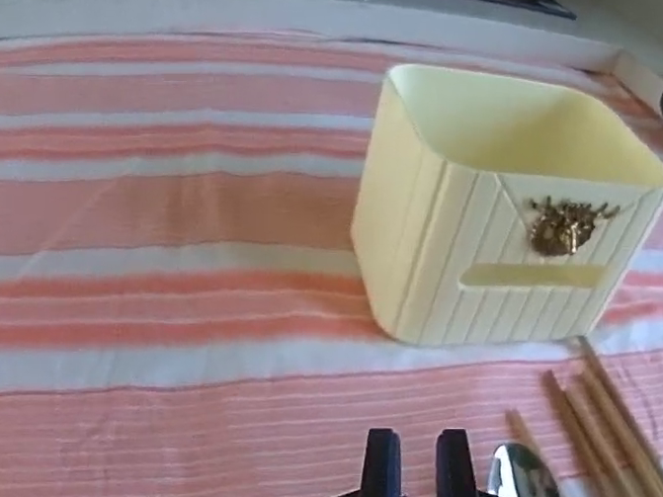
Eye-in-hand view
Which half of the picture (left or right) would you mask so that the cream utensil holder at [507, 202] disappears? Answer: right
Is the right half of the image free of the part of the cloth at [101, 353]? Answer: yes
